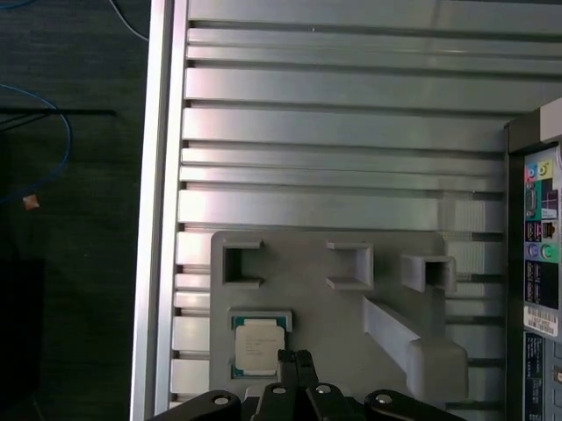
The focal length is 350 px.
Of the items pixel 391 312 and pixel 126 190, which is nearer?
pixel 391 312

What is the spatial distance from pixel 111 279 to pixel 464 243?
1.134 meters

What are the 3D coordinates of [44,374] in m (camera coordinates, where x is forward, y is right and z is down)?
(1.153, -0.797, 0.539)

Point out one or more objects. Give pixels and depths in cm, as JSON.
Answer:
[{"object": "cpu", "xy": [259, 345], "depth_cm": 30.2}, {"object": "grey fixture plate", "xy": [307, 307], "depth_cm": 32.0}]

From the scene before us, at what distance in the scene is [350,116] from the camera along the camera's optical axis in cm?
33.4

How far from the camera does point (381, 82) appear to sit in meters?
0.335

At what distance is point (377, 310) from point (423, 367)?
105mm

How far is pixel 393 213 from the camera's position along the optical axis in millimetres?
330

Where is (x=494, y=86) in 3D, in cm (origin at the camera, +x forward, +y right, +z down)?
(33.6, 20.8, -12.6)

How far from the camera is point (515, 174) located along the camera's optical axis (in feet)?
1.036

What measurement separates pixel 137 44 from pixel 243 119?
3.610 feet

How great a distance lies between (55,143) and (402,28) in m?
1.236

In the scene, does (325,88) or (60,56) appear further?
(60,56)

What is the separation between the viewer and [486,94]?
33.5cm

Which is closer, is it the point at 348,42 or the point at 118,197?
the point at 348,42

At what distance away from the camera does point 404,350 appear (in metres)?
0.224

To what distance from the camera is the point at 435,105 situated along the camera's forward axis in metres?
0.334

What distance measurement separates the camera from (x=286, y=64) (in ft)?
1.102
